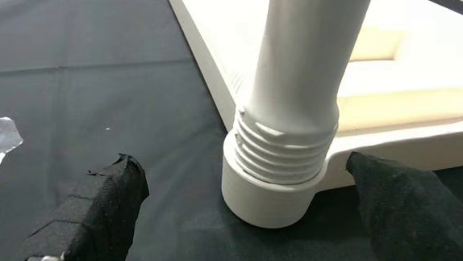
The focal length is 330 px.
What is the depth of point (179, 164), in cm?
20.7
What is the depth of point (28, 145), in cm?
21.3
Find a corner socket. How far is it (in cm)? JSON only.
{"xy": [269, 195], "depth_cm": 15.3}
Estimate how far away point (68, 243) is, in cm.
6.1
